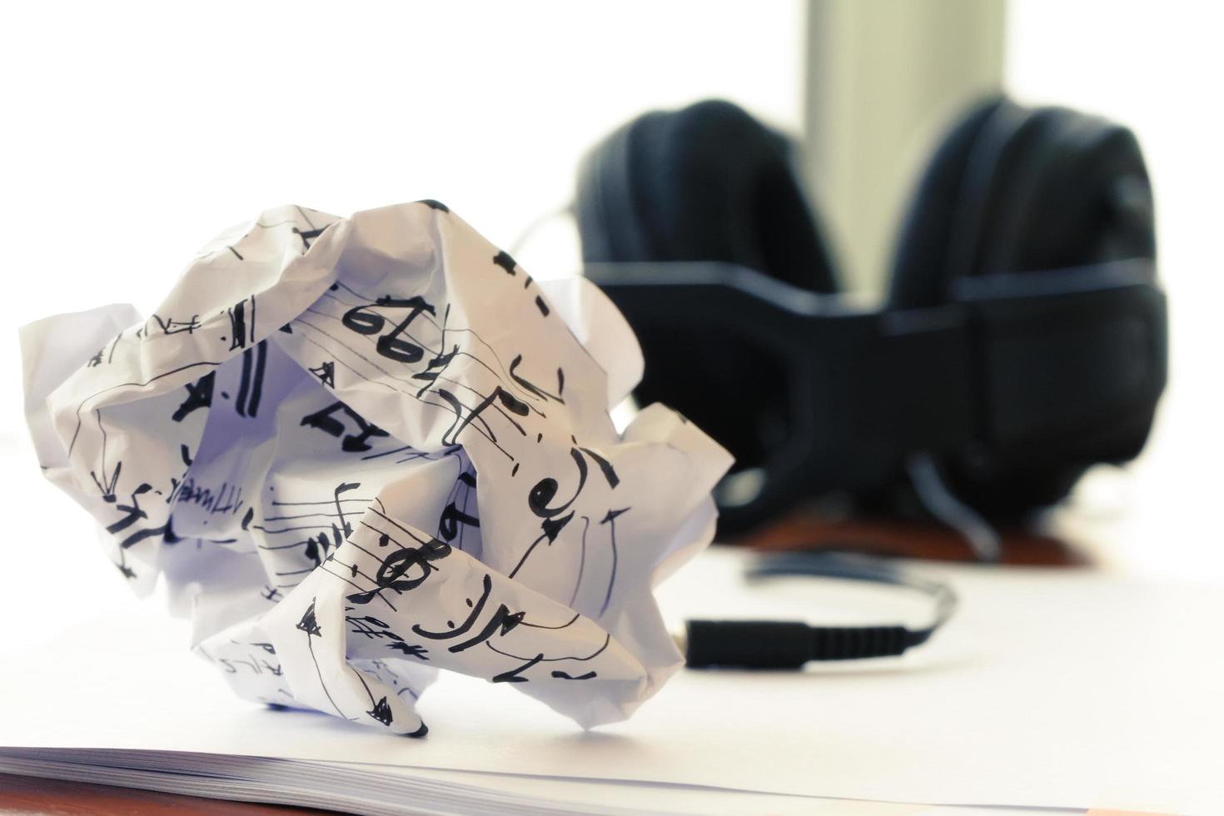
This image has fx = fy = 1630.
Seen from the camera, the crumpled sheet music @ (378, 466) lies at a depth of 24.1 cm.
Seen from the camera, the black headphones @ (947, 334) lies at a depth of 37.9 cm.
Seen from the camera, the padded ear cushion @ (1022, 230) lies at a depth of 38.3 cm.
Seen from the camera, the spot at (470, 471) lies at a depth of 24.0 cm.
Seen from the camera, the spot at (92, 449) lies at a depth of 23.7 cm.
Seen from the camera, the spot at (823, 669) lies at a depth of 28.9 cm.
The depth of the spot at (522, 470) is 23.8 cm.
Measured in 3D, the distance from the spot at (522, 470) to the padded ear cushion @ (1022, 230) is 18.9 cm.
